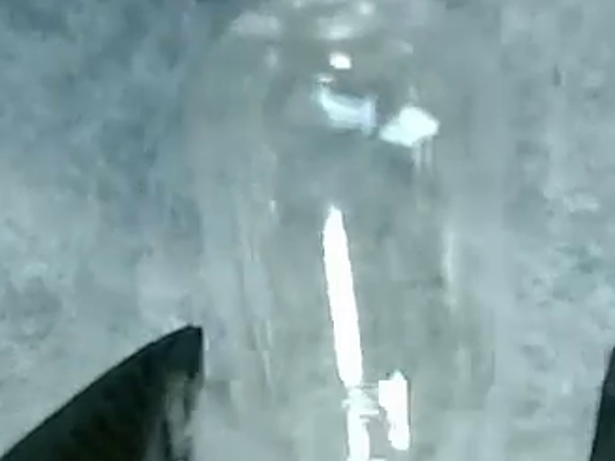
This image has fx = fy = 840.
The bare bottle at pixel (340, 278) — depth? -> Somewhere near 14.3 centimetres.
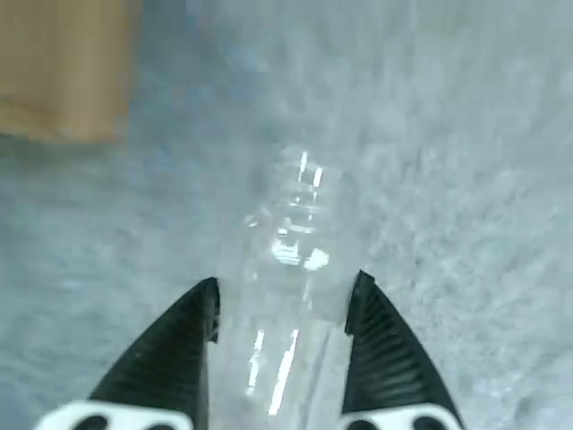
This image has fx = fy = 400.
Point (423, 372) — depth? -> Somewhere near 8.8 centimetres.
